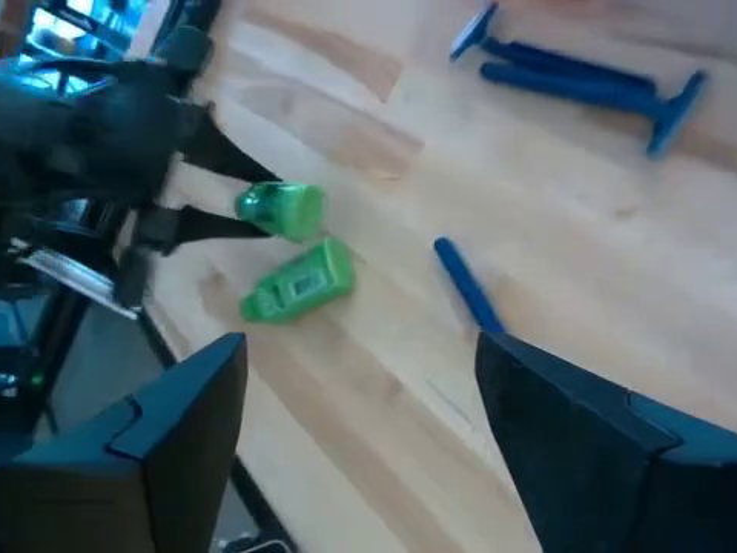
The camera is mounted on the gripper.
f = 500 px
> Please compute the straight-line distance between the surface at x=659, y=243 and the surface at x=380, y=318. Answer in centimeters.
15.9 cm
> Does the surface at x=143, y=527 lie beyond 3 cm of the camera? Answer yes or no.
yes
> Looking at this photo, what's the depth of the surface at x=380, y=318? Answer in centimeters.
32.9 cm
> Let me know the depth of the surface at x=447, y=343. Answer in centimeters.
29.8 cm
